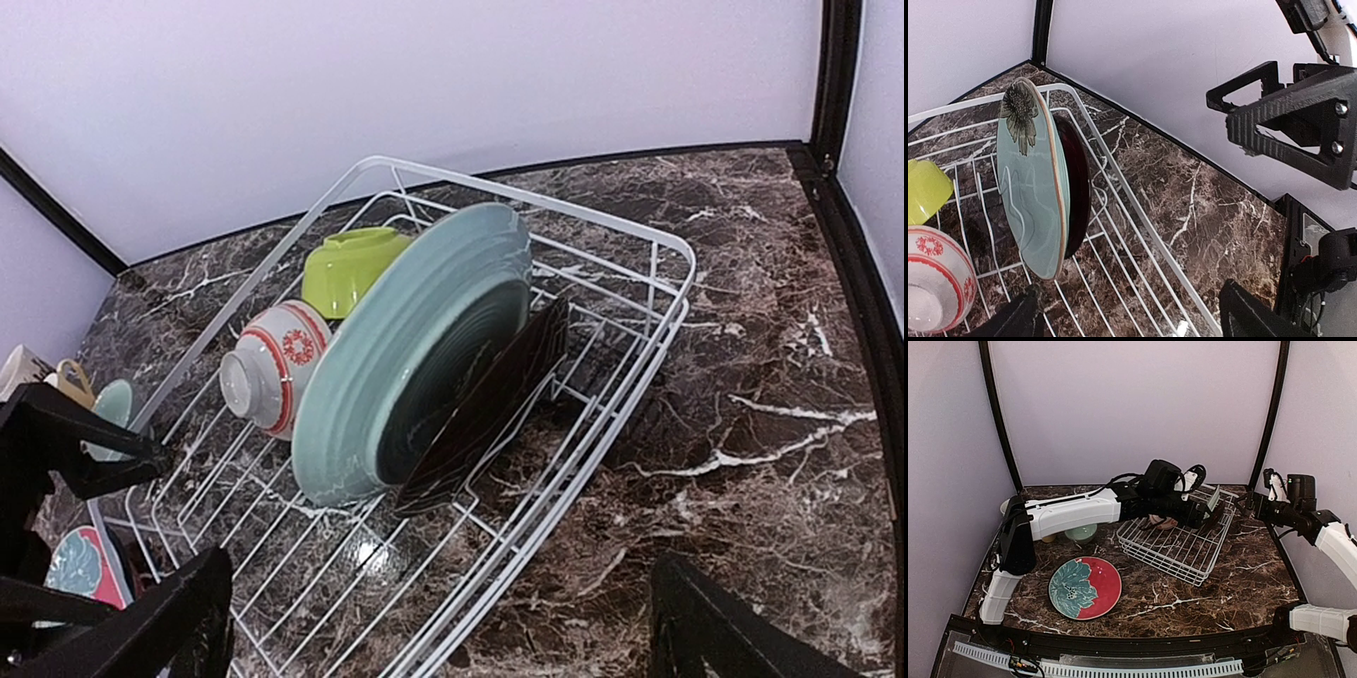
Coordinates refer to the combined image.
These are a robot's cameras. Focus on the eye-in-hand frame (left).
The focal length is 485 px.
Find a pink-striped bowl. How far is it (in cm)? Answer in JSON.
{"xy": [268, 368], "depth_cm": 32.4}
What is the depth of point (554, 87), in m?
0.439
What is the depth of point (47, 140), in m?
0.578
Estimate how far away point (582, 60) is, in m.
0.406
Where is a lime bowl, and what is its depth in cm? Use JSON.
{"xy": [346, 266], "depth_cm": 34.8}
